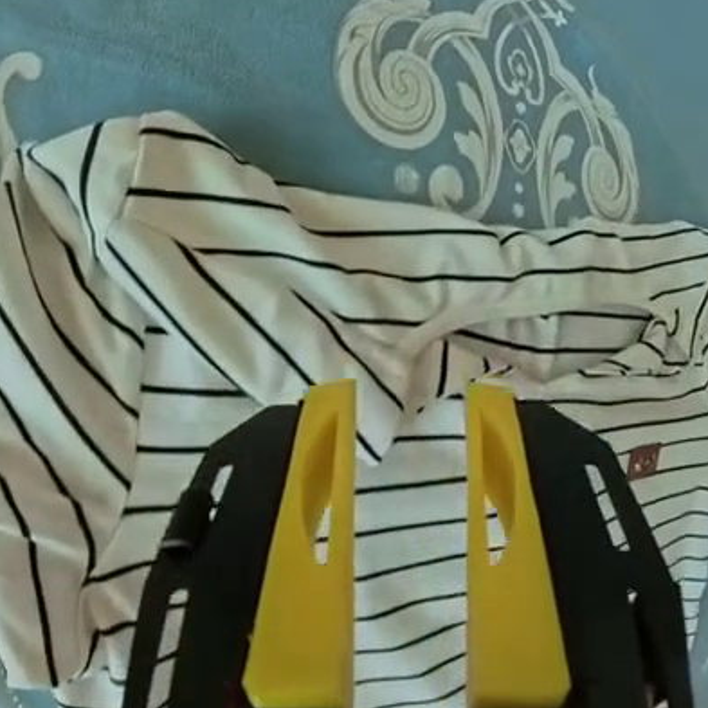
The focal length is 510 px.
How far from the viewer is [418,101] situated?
226 millimetres

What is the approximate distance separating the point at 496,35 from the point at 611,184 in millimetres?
115

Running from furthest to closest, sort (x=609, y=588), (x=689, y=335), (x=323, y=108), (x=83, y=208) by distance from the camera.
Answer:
(x=689, y=335)
(x=323, y=108)
(x=83, y=208)
(x=609, y=588)

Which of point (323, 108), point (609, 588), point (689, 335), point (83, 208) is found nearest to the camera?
point (609, 588)

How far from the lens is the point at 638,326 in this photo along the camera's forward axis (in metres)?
0.297

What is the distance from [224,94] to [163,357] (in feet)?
0.348

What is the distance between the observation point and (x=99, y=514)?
0.534 ft

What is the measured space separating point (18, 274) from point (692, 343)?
0.395m

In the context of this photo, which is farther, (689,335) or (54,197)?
(689,335)

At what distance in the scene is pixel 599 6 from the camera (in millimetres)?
277

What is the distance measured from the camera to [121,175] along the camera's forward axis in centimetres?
16.1

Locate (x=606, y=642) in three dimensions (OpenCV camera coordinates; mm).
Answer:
(36, 41, 60)

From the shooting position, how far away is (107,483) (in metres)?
0.165

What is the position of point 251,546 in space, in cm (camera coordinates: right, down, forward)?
(-1.8, 3.2, 8.0)

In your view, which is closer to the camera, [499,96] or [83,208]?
[83,208]

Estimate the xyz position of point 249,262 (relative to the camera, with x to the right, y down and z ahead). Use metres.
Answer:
(-0.038, -0.034, 0.184)

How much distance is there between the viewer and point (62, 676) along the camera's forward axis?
0.139 m

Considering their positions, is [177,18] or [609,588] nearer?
[609,588]

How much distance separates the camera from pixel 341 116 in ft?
0.690

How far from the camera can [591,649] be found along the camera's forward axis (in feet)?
0.194

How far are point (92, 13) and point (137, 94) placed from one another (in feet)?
0.142

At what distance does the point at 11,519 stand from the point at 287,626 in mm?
126

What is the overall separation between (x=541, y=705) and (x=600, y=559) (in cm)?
2.8
